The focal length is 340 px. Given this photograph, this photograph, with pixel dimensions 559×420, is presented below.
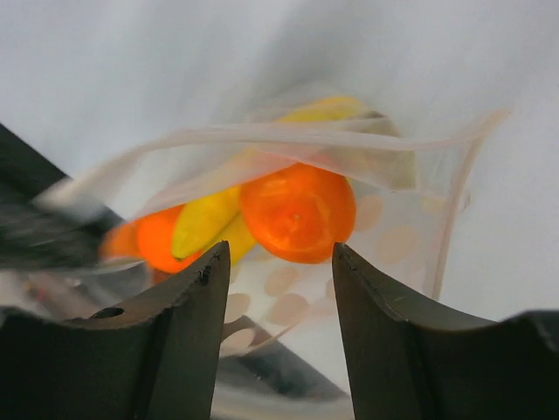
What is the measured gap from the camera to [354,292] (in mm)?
103

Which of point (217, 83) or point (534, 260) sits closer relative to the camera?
point (534, 260)

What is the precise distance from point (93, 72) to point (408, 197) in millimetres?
364

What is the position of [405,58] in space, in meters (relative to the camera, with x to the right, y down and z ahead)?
(0.107, -0.135, 0.298)

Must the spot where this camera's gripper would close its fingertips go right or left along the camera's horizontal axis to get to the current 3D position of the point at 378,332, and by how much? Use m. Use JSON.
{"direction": "right", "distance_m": 0.023}

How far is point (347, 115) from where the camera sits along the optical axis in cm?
28.1

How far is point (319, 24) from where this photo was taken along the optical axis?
0.32 metres

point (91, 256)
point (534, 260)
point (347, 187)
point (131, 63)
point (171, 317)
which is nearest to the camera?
point (171, 317)

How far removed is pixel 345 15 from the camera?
31.1 cm

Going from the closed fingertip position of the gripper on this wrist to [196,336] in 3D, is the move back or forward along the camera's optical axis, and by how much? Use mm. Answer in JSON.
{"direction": "back", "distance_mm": 56}

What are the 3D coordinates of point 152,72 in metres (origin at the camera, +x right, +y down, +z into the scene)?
(-0.140, -0.150, 0.362)

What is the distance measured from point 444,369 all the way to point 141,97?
390 mm

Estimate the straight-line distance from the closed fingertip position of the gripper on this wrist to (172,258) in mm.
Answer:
151

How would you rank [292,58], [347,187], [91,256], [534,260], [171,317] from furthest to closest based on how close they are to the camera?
[292,58]
[534,260]
[347,187]
[91,256]
[171,317]

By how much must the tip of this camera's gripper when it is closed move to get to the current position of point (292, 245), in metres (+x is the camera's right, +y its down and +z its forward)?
(0.007, 0.005, 0.080)

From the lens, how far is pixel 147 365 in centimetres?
6.1

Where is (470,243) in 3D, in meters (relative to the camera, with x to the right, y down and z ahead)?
(0.158, 0.026, 0.286)

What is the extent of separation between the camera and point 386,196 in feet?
0.99

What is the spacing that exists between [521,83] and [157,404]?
0.33 meters

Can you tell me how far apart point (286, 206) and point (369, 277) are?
0.408 ft

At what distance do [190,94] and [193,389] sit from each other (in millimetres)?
318

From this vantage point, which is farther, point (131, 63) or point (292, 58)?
point (131, 63)

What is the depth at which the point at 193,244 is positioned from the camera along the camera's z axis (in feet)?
0.86

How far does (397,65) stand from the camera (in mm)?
300

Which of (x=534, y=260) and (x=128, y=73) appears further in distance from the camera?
(x=128, y=73)

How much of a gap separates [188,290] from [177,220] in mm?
187

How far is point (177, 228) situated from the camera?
26.5cm
